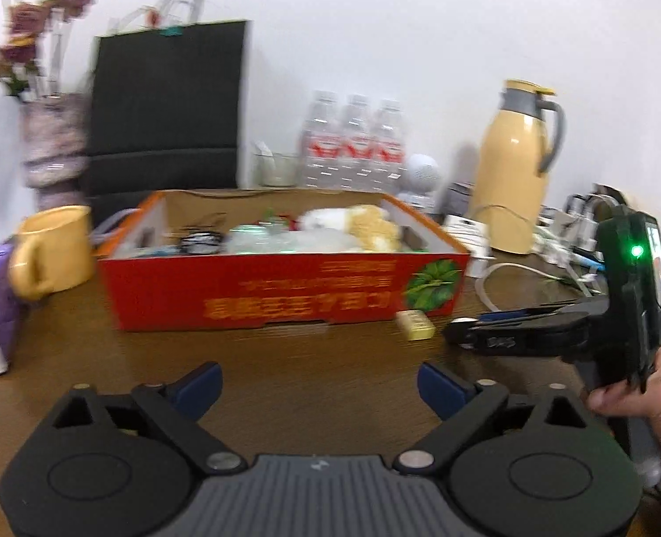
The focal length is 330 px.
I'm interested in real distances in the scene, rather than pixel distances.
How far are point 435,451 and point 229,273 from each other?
20.7 cm

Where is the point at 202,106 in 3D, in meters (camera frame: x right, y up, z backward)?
(-0.182, 0.235, -0.407)

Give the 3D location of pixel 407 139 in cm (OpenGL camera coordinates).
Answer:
(15.7, 26.2, -62.4)

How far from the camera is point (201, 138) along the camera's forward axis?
16.78 inches

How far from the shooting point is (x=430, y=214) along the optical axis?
0.68 meters

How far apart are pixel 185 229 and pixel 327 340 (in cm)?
28.0

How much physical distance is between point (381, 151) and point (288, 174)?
0.566ft

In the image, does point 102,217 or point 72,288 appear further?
point 102,217

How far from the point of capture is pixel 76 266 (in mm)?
289

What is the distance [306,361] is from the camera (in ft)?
0.79

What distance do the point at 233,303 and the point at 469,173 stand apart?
25.36 inches

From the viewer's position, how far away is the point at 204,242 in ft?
1.28

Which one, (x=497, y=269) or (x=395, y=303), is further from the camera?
(x=497, y=269)

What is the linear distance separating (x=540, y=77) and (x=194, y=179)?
84.4 centimetres

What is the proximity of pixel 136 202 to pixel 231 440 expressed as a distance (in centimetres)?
41.1

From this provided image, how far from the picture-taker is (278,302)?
0.864 ft

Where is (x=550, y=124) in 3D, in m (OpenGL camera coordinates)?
(0.584, 0.389, -0.672)

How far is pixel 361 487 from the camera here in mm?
50

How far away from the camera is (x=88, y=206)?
0.41 meters

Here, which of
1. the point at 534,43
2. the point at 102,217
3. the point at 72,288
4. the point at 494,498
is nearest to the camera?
the point at 494,498

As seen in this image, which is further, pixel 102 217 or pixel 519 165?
pixel 519 165

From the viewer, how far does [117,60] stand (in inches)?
13.34

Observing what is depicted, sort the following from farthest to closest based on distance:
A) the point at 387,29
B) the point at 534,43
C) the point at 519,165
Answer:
the point at 534,43
the point at 387,29
the point at 519,165
